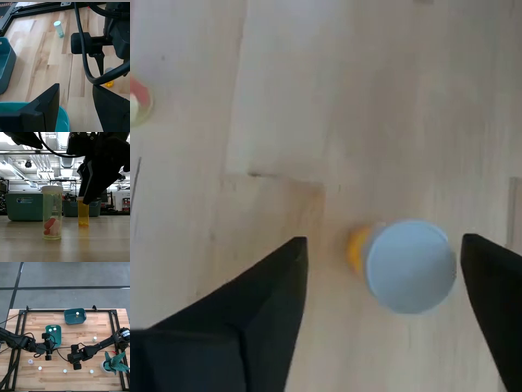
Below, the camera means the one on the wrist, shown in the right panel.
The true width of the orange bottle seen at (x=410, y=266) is 2.7 centimeters.
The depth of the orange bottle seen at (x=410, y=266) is 9.4 centimeters.
